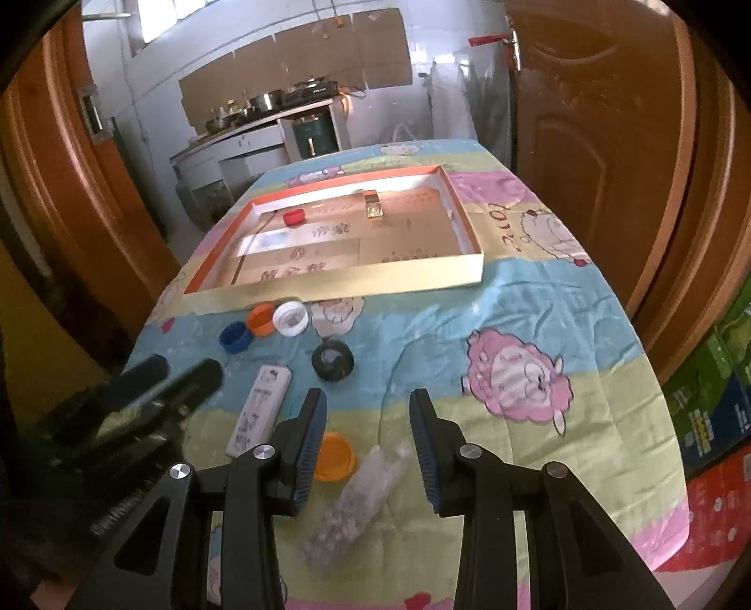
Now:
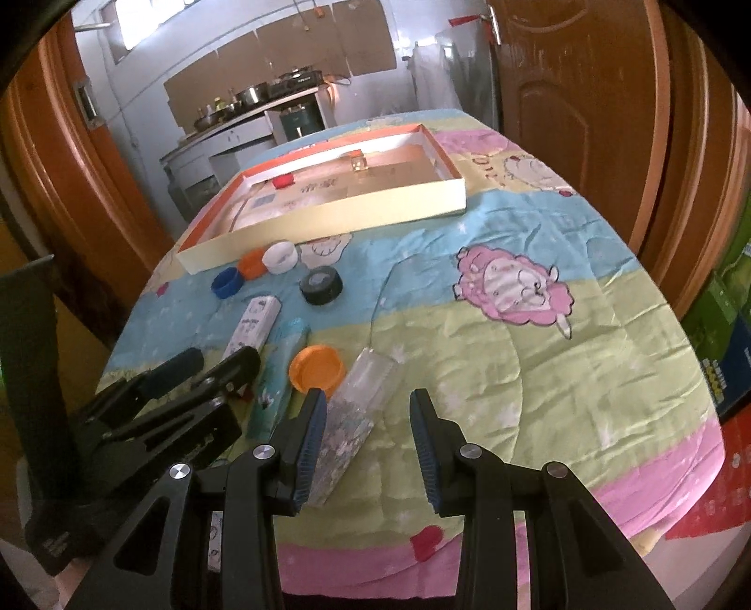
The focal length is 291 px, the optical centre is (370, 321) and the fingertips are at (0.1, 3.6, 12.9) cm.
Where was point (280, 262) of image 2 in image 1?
[291, 325]
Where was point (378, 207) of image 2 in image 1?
[392, 277]
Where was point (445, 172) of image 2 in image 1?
[462, 231]
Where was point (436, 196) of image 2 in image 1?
[453, 271]
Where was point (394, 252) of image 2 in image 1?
[406, 331]
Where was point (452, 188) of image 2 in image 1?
[470, 264]
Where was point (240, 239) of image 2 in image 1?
[248, 291]
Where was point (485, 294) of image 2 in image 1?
[490, 388]
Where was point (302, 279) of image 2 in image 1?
[313, 350]
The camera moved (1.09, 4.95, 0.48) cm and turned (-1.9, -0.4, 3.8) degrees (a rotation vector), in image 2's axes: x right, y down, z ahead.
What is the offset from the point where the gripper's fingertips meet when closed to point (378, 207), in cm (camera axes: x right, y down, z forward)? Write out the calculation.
Match in image 1: (392, 277)
Lens distortion: too large to triangulate
Depth by eye ≈ 22.9 cm
Right of the camera ≈ 0.6 cm
Down from the camera ≈ -9.5 cm
Offset = (right, down, depth) - fingertips = (0.6, -9.5, 22.9) - (0.1, 3.6, 12.9) = (0.5, -13.1, 10.0) cm
Between the fingers? no
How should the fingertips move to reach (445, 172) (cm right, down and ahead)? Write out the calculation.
Match in image 1: (462, 231)
Lens distortion: too large to triangulate
Depth by eye ≈ 26.9 cm
Right of the camera ≈ 7.9 cm
Down from the camera ≈ -15.6 cm
Offset = (right, down, depth) - fingertips = (7.9, -15.6, 26.9) - (0.1, 3.6, 12.9) = (7.8, -19.2, 14.0) cm
Between the fingers? no
